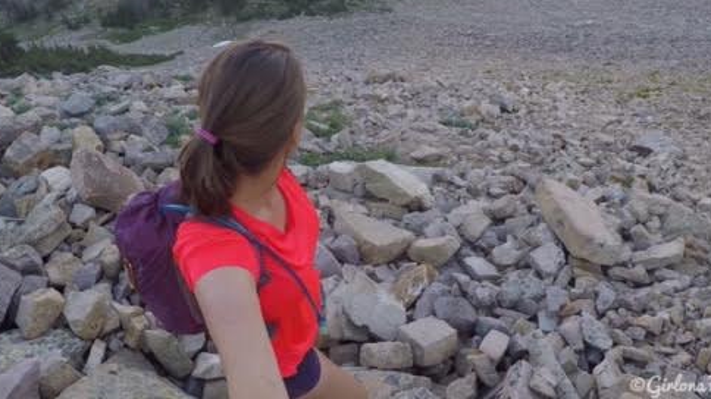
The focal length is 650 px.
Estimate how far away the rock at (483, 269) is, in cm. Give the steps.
Edges: (464, 268), (496, 268)
Real size ≈ 22.0 cm
Size in pixels = 496 - 464 = 32 px
Depth = focal length × real size / size in pixels = 650 × 22.0 / 32 = 446.9 cm
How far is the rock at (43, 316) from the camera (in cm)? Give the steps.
Edges: (39, 289), (39, 336)
Real size ≈ 24.5 cm
Size in pixels = 336 - 289 = 47 px
Depth = focal length × real size / size in pixels = 650 × 24.5 / 47 = 338.8 cm
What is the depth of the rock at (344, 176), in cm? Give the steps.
Edges: (329, 179), (360, 179)
Real size ≈ 26.5 cm
Size in pixels = 360 - 329 = 31 px
Depth = focal length × real size / size in pixels = 650 × 26.5 / 31 = 555.6 cm
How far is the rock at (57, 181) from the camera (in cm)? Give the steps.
Edges: (39, 177), (71, 177)
Real size ≈ 22.7 cm
Size in pixels = 71 - 39 = 32 px
Depth = focal length × real size / size in pixels = 650 × 22.7 / 32 = 461.1 cm
